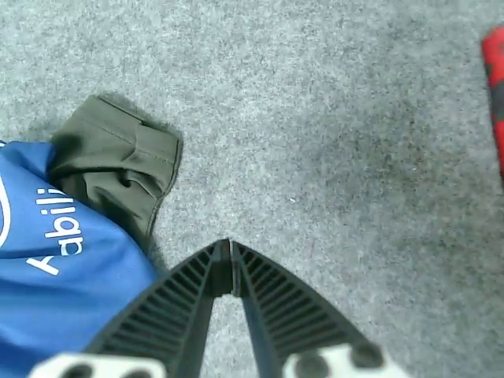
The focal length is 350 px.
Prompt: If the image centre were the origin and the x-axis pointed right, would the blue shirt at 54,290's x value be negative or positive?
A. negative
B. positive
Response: A.

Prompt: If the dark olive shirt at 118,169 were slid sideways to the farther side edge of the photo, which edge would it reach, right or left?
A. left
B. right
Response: B.

